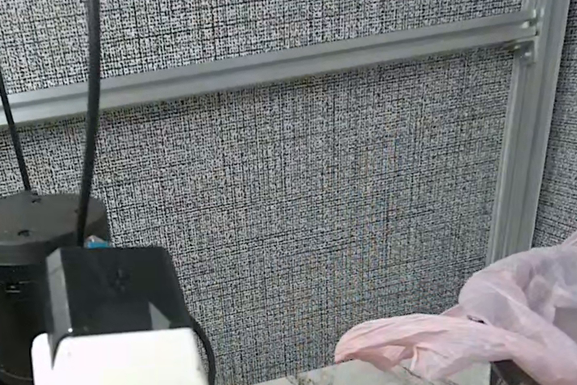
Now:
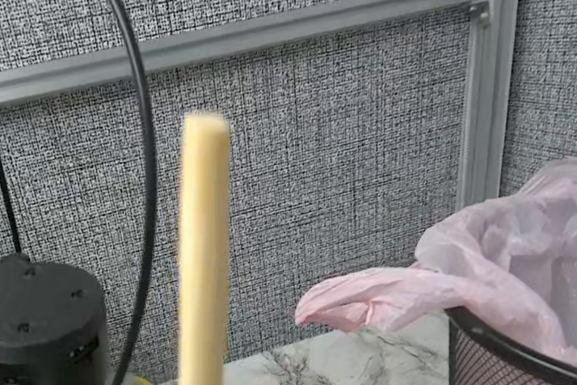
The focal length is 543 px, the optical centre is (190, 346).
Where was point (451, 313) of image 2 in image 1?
[496, 365]
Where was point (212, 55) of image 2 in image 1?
[255, 81]
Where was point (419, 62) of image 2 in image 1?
[460, 97]
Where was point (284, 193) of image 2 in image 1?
[316, 219]
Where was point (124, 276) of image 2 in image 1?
hidden
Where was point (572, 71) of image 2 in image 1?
out of view
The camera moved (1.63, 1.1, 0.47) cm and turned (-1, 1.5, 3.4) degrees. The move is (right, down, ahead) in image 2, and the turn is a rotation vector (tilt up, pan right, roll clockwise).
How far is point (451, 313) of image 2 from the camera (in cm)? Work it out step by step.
In image 1: (496, 365)
Lens distortion: small
With the camera's turn undone = (496, 365) rotated by (1, -1.5, -3.4) degrees = (478, 338)
Disparity in x = 478 − 451 = 27 px
Pixels from centre = 478 − 190 = 288 px
Depth = (focal length × move right − pixels from centre × move ahead) / disparity = (543 × 1.63 − 288 × 0.47) / 27 = (885.09 − 135.36) / 27 = 749.73 / 27 = 27.8 cm
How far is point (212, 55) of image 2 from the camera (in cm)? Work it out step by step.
In image 1: (255, 81)
Lens distortion: small, but non-square pixels can throw off triangulation
Depth ≈ 67.0 cm
